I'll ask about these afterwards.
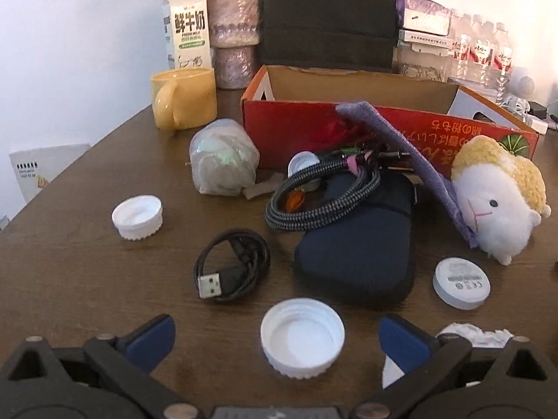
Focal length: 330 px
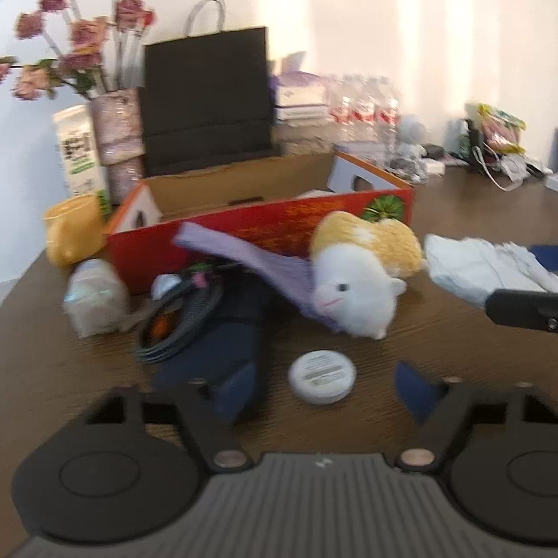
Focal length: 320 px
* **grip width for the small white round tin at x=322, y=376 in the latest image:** 4.5 cm
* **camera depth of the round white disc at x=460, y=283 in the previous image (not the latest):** 18.7 cm
